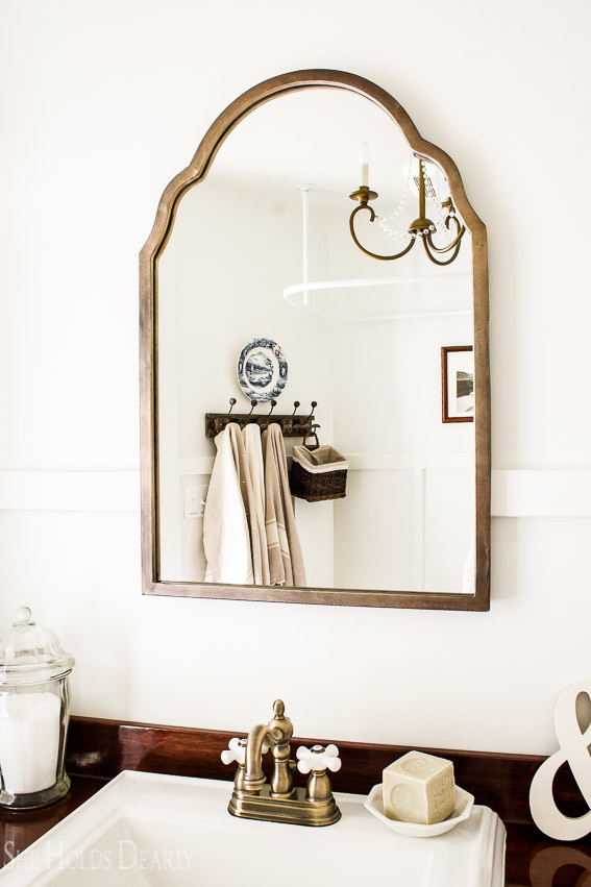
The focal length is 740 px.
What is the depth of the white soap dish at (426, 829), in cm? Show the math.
Opposite edges: (364, 806), (472, 808)
True span ≈ 15.7 cm
Span in the image = √((472 - 364)² + (808 - 806)²) = 108 px
Depth = focal length × true span / span in the image = 740 × 15.7 / 108 = 107.6 cm
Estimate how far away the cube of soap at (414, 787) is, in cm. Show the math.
Opposite edges: (382, 787), (455, 787)
True span ≈ 10.6 cm
Span in the image = 455 - 382 = 73 px
Depth = focal length × true span / span in the image = 740 × 10.6 / 73 = 107.5 cm
